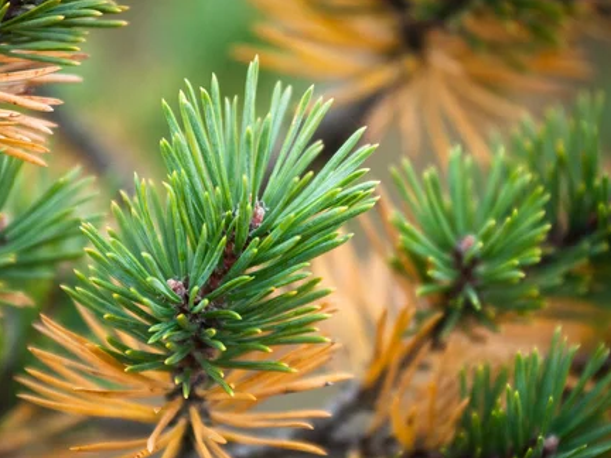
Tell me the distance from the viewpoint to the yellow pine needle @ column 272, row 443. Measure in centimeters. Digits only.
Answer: 40.8
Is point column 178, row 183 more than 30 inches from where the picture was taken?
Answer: no
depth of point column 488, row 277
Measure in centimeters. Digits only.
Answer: 44.2
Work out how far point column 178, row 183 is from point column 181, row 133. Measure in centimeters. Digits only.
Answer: 1.6
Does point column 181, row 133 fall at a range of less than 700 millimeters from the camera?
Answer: yes
